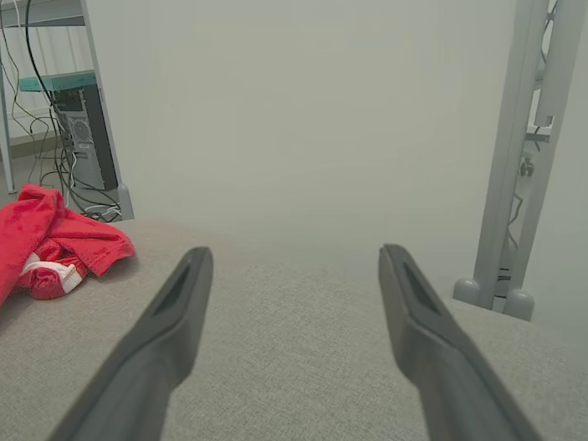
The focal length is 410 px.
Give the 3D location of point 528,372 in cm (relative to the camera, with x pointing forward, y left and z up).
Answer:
(30.0, -17.2, -11.2)

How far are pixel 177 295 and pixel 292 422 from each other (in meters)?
0.20

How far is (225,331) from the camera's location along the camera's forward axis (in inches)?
13.44

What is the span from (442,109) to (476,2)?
0.460ft

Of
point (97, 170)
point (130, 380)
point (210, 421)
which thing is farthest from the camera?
point (97, 170)

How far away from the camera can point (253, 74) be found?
2.501 ft

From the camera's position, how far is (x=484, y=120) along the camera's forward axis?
1.868 feet

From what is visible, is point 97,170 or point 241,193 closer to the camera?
point 241,193

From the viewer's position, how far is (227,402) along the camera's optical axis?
0.27 meters

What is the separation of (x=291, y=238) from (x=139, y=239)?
1.172ft

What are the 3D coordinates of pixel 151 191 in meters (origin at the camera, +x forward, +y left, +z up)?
(1.058, 0.367, 0.076)

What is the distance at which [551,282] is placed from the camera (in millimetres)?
589

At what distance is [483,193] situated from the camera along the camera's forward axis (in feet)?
1.97

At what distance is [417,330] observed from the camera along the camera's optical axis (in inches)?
3.22

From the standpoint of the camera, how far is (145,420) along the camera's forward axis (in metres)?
0.07

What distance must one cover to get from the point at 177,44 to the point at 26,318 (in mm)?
653

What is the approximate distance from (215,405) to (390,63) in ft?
1.75

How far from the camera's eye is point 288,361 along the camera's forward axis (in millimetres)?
307

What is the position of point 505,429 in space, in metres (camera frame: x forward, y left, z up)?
(0.062, -0.032, -0.032)

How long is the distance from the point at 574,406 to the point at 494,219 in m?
0.38

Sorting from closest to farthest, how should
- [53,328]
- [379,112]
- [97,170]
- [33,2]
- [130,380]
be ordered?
[130,380] → [53,328] → [379,112] → [33,2] → [97,170]

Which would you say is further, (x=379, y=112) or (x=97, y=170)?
(x=97, y=170)
